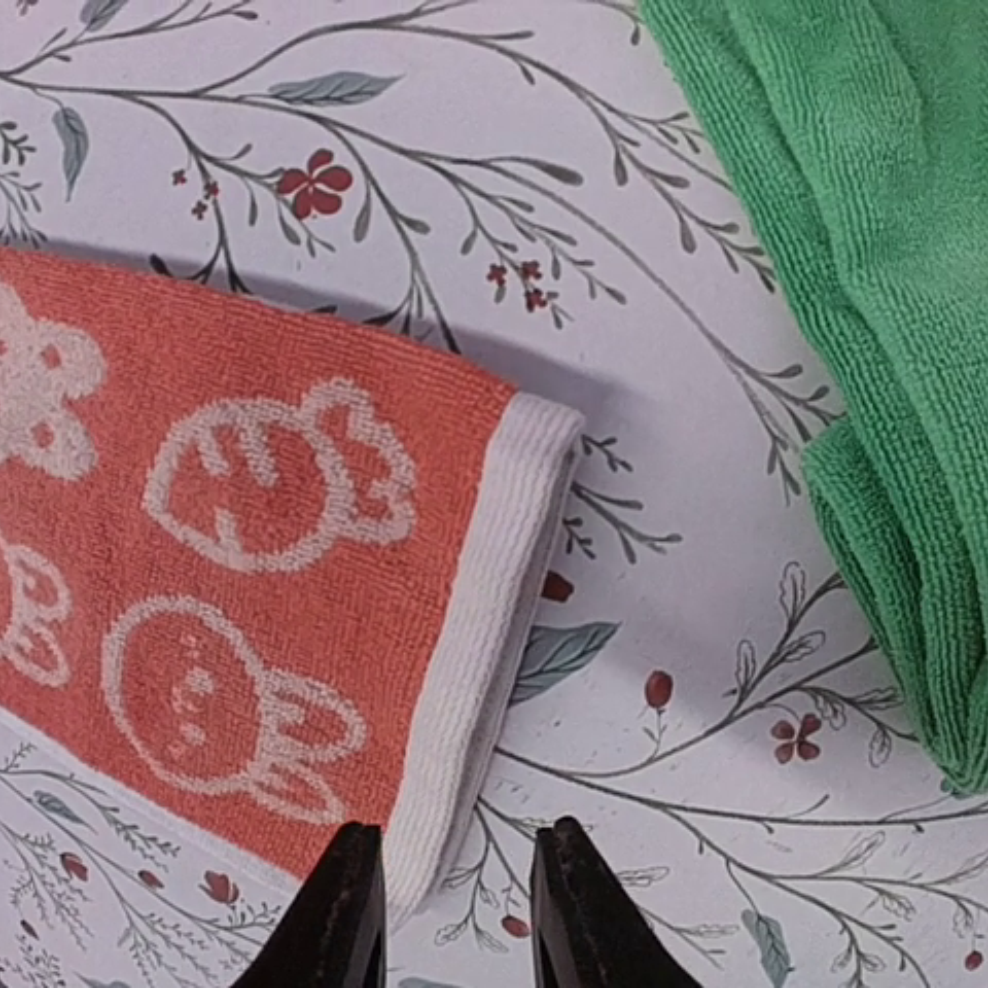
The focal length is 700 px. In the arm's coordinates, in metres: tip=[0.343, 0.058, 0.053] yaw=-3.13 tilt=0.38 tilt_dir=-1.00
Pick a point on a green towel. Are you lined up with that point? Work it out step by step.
Green towel: pixel (908, 145)
Spot straight below the gripper: (499, 727)
Offset right in the picture ≈ 0.075 m
Offset up in the picture ≈ 0.108 m
Picture right, in the arm's axes = (cos(yaw), sin(yaw)) = (cos(-3.13), sin(-3.13)) = (-1.000, -0.012)
Picture up, in the arm's axes = (-sin(yaw), cos(yaw)) = (0.012, -1.000)
Move = offset right × picture right + offset up × picture up = 0.075 × (-1.000, -0.012) + 0.108 × (0.012, -1.000) = (-0.074, -0.109) m
Target = tip + move = (0.343, 0.058) + (-0.074, -0.109) = (0.269, -0.051) m
Distance to move = √((-0.074)² + (-0.109)²) = 0.132 m
Lined up (within 0.02 m)? 0.132 ≥ 0.02, so no
